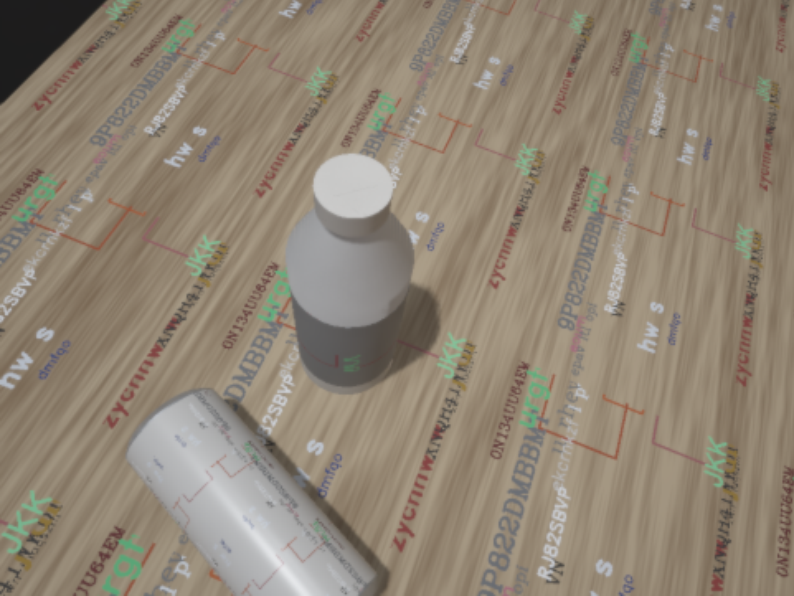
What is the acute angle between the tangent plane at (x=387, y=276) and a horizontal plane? 65°
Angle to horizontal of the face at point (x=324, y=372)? 90°
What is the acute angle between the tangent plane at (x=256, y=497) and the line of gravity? 73°
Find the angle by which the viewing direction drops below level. 63°
